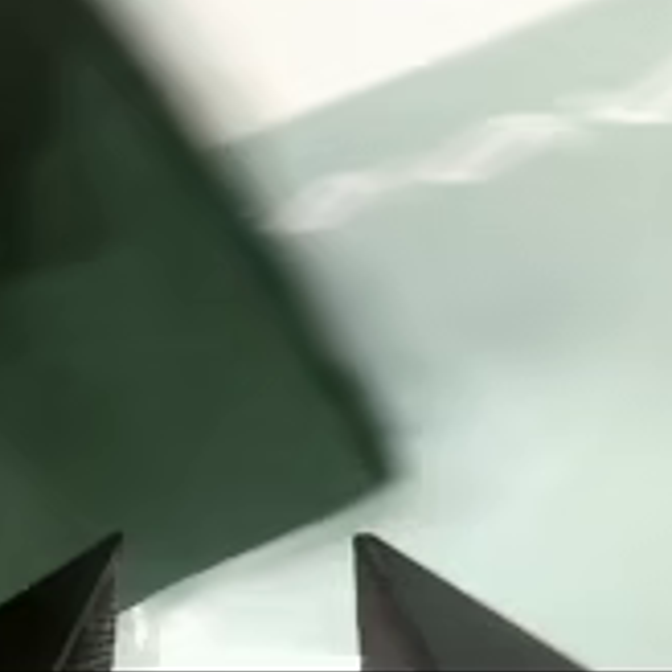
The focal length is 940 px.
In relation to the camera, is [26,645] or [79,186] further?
[79,186]

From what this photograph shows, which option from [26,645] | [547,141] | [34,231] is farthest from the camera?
[34,231]

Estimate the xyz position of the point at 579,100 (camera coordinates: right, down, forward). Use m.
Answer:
(0.044, -0.043, 0.179)

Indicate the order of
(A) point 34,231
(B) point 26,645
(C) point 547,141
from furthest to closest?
1. (A) point 34,231
2. (C) point 547,141
3. (B) point 26,645

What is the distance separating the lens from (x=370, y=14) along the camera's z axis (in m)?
0.19

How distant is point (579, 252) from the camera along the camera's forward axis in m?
0.19

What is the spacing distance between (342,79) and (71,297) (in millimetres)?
105

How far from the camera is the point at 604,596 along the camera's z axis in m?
0.21

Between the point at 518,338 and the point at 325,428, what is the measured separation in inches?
2.19

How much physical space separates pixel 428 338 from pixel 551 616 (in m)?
0.07

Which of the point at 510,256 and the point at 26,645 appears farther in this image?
the point at 510,256

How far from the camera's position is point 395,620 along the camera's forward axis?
164 millimetres

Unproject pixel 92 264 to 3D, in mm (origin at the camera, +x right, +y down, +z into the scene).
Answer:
(-66, -20, 252)

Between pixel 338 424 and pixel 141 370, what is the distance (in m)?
0.06

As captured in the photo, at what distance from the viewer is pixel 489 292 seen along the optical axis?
0.651 feet

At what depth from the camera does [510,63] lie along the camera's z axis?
0.599ft

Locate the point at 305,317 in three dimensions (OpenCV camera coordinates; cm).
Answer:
(-0.7, -0.4, 22.3)

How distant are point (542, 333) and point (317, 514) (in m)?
0.08

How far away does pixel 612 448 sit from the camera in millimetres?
196

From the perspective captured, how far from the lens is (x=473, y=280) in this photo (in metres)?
0.20

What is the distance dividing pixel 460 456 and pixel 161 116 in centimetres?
10.7

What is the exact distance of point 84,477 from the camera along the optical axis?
282 millimetres
